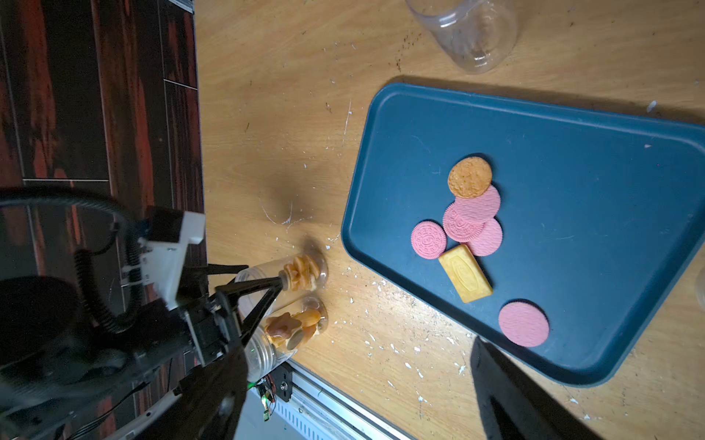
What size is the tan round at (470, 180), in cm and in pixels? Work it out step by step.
True size ≈ 4.0 cm
Edges: (470, 157), (470, 198)
Apparent size = 198 - 157 = 41 px
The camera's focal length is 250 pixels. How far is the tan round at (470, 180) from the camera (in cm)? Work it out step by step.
Distance = focal length · true size / apparent size = 250 · 4.0 / 41 = 24.4 cm
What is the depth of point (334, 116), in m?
0.36
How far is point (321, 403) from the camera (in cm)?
43.7
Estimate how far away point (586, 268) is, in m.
0.22
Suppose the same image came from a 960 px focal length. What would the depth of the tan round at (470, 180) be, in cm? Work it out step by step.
Distance = focal length · true size / apparent size = 960 · 4.0 / 41 = 93.7 cm
